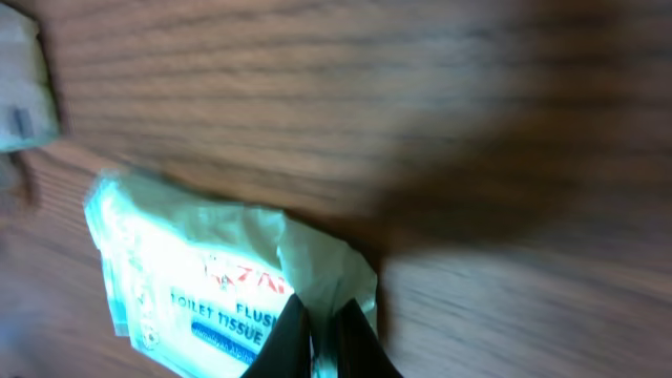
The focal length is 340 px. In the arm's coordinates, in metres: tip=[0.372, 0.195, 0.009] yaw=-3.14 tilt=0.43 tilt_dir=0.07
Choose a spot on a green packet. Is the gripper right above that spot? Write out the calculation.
Green packet: pixel (208, 260)
Going straight down, the gripper lands at: (332, 312)
Error right in the image ~ -0.044 m
Error up in the image ~ 0.004 m
Image right, in the arm's axes = (cos(yaw), sin(yaw)) = (cos(-3.14), sin(-3.14)) = (-1.000, -0.002)
Image up, in the arm's axes = (-sin(yaw), cos(yaw)) = (0.002, -1.000)
Move = error right * image right + error up * image up = -0.044 * (-1.000, -0.002) + 0.004 * (0.002, -1.000) = (0.044, -0.004) m
Target = tip + move = (0.372, 0.195) + (0.044, -0.004) = (0.416, 0.191) m
Length of the move = sqrt(0.044**2 + (-0.004)**2) = 0.044 m
Lined up (within 0.02 m)? 0.044 >= 0.02, so no
